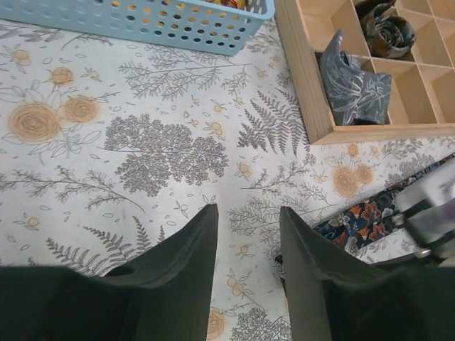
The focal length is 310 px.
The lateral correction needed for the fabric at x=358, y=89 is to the right.
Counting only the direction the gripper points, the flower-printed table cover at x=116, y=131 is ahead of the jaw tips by 15cm.
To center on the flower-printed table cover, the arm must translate left.
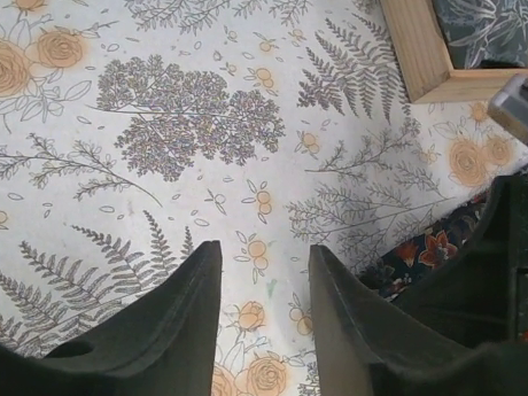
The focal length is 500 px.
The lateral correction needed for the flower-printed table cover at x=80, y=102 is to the left.
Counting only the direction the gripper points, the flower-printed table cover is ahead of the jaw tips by 16cm.
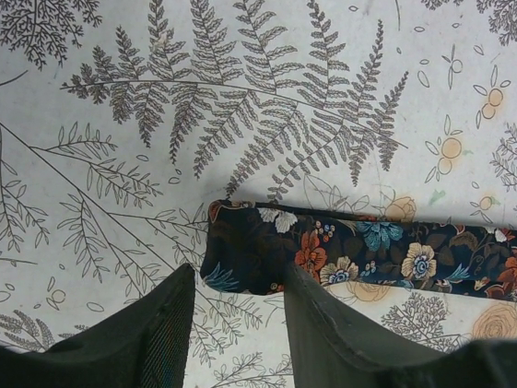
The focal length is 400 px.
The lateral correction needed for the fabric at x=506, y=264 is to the right.
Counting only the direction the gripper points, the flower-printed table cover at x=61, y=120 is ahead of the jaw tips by 5cm.
